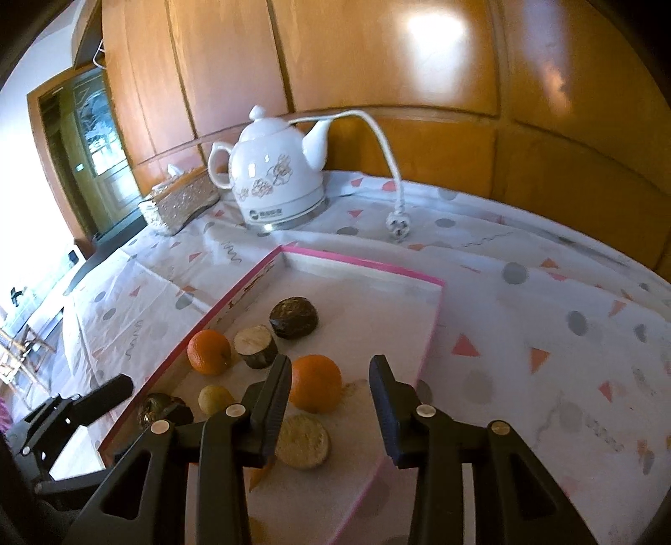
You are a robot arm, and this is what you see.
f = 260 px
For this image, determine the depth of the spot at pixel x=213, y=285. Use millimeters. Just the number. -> 310
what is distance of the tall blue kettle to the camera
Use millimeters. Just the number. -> Not visible
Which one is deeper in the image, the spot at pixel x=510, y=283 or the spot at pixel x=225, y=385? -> spot at pixel x=510, y=283
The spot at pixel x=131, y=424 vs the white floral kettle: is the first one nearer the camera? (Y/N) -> Y
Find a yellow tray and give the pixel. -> Not in frame
